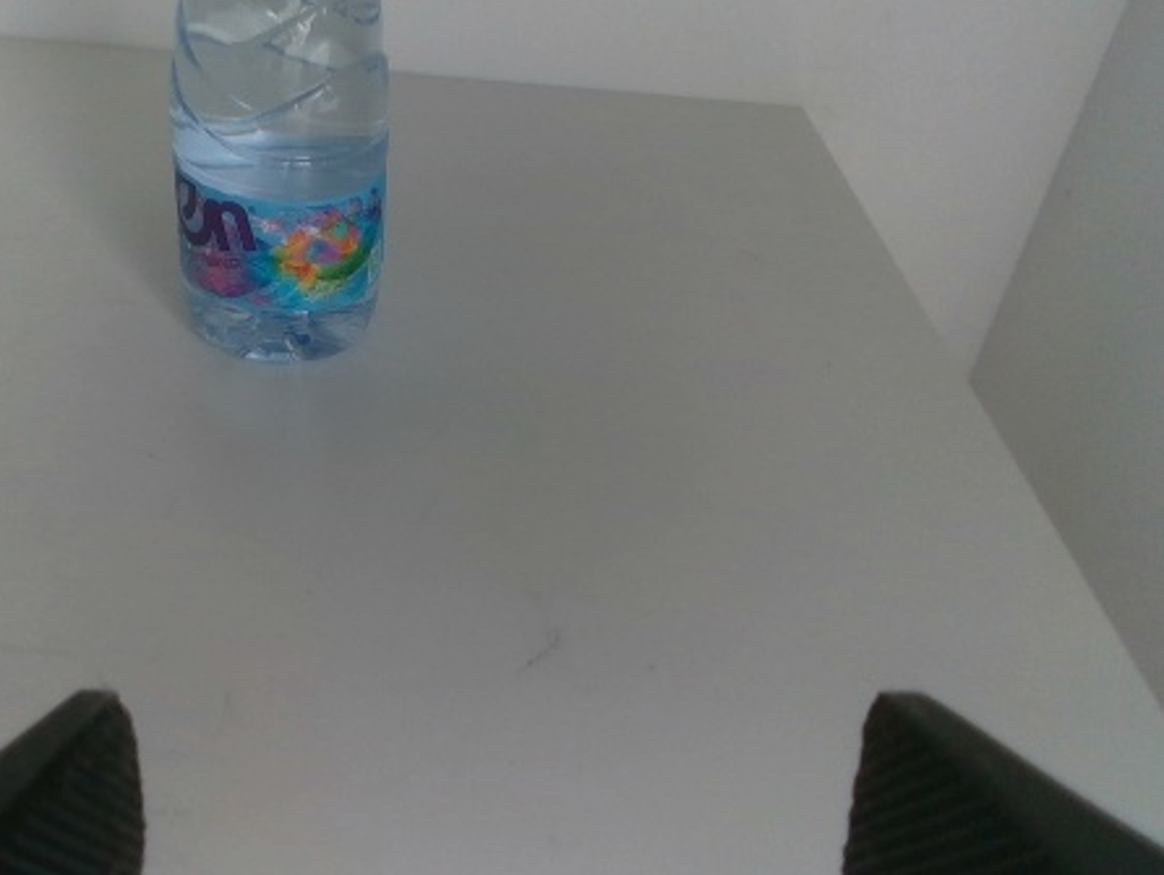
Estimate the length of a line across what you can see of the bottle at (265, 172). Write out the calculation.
Physical size: about 6.2 cm
Edge pixels: (176, 172), (384, 172)
Size in pixels = 384 - 176 = 208 px
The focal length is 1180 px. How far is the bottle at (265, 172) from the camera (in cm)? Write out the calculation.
Distance from the camera = focal length * physical size / size in pixels = 1180 * 6.2 / 208 = 35.2 cm
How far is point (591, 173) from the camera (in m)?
0.53
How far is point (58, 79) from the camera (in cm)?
55.0
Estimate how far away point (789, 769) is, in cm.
26.9
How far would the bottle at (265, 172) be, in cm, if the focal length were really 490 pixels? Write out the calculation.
Distance from the camera = focal length * physical size / size in pixels = 490 * 6.2 / 208 = 14.6 cm
